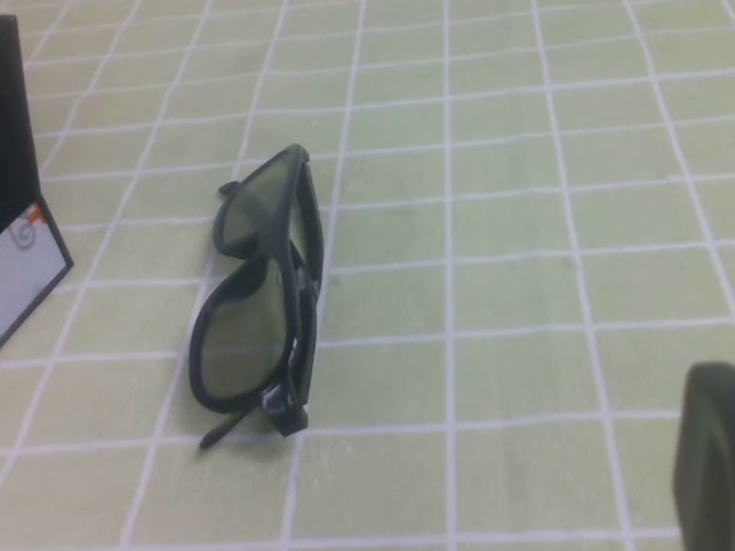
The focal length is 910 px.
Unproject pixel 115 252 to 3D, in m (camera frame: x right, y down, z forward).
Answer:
(-0.104, -0.009, 0.384)

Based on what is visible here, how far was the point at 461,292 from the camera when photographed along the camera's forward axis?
333 mm

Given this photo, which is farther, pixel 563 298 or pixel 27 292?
pixel 27 292

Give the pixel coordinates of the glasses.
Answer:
[261, 293]

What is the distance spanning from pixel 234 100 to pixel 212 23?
8.9cm

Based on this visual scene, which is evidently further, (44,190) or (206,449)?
(44,190)

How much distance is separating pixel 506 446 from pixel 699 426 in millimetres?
174

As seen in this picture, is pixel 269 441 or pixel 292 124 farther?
pixel 292 124

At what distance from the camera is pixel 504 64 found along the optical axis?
1.455 ft

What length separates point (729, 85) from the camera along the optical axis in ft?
1.313

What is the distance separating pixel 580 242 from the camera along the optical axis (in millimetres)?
342

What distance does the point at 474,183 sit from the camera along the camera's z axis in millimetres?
378

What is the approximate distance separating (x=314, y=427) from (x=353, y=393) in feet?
0.059

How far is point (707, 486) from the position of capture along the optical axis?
0.105 metres

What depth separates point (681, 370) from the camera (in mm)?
290

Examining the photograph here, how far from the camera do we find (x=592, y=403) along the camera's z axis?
0.941ft

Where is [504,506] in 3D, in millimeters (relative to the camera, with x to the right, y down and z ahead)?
(40, 67, 265)

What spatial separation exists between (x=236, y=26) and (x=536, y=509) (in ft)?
1.144
